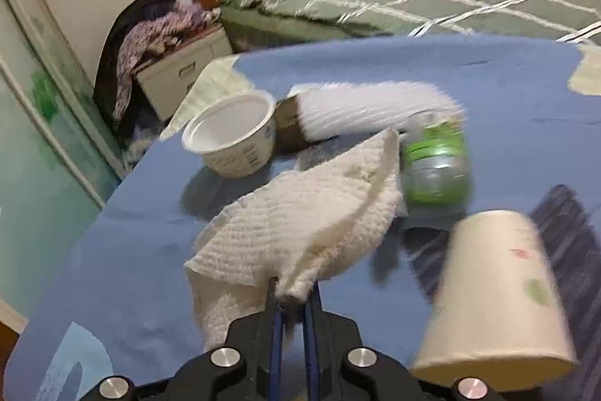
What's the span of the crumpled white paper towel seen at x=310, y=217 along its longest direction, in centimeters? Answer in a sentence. The overall length of the crumpled white paper towel seen at x=310, y=217 works out to 9.4 cm.
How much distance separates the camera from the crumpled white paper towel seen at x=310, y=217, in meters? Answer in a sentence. The camera sees the crumpled white paper towel seen at x=310, y=217 at a depth of 0.127 m.
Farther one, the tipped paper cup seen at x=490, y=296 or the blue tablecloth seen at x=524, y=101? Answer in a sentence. Checking the tipped paper cup seen at x=490, y=296 against the blue tablecloth seen at x=524, y=101, the farther from the camera turns out to be the blue tablecloth.
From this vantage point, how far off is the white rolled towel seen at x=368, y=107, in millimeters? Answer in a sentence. The white rolled towel seen at x=368, y=107 sits 294 mm from the camera.
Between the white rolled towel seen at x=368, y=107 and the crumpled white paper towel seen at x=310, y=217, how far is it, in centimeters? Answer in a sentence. Between the crumpled white paper towel seen at x=310, y=217 and the white rolled towel seen at x=368, y=107, the distance is 19.7 cm.
